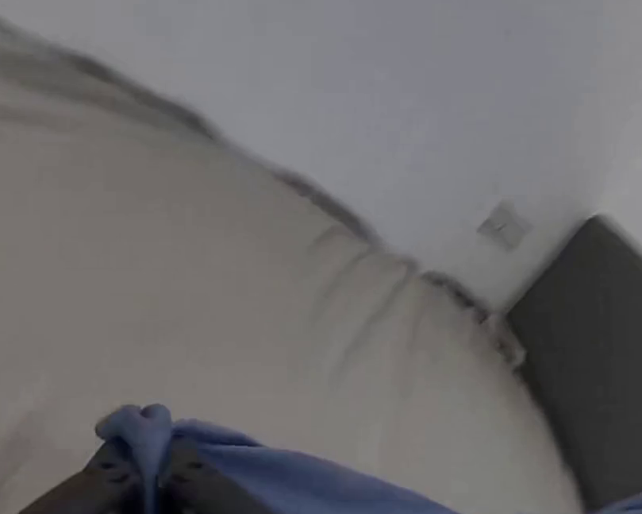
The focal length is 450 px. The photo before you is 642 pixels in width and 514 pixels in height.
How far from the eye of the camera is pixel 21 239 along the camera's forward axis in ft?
1.238

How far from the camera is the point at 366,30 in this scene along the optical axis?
97.9cm

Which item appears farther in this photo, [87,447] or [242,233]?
[242,233]

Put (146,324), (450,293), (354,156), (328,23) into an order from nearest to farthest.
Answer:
1. (146,324)
2. (328,23)
3. (354,156)
4. (450,293)

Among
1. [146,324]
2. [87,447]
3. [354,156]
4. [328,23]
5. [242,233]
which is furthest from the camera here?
[354,156]

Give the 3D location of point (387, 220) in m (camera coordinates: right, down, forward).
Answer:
(0.187, -0.098, 1.263)

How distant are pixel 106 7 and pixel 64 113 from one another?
375 mm

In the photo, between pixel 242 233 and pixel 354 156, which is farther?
pixel 354 156

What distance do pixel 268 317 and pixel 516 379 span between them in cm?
93.5

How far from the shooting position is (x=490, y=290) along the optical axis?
1.477 m

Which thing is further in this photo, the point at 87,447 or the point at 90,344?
the point at 90,344

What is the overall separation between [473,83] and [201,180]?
0.756 m

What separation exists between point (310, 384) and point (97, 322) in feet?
0.890

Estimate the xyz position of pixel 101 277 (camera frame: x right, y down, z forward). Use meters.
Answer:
(-0.223, 0.022, 0.424)

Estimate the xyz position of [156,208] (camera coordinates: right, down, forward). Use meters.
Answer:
(-0.229, -0.069, 0.604)

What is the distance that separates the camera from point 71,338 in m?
0.343

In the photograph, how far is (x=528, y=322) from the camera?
4.641ft

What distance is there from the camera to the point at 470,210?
1295 millimetres

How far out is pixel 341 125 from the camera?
43.00 inches

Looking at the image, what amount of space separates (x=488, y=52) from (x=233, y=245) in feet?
2.783

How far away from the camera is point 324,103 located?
1055mm

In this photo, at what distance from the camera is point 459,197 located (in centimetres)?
126.7

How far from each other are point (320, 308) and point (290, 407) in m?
0.241
